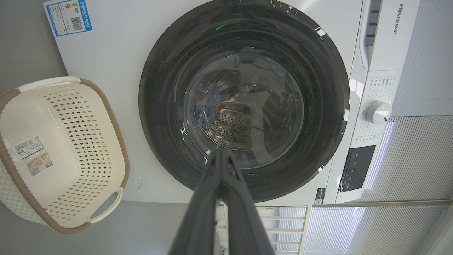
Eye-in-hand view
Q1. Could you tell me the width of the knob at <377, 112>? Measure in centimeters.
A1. 4.6

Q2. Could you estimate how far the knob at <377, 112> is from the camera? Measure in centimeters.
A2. 34.6

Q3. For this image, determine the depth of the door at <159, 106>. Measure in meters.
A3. 0.368

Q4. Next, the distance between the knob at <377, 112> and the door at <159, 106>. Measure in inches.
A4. 18.0

